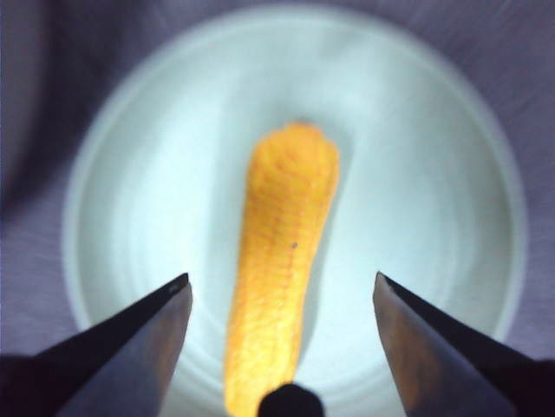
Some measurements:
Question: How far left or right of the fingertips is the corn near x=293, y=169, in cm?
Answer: right: 0.4

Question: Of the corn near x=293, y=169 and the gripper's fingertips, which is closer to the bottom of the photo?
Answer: the gripper's fingertips

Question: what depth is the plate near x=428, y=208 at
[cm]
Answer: 19.3

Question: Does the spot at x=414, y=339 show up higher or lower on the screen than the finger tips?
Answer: lower

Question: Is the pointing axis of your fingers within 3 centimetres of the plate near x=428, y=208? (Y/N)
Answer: N

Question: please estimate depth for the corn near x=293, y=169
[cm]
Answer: 15.4

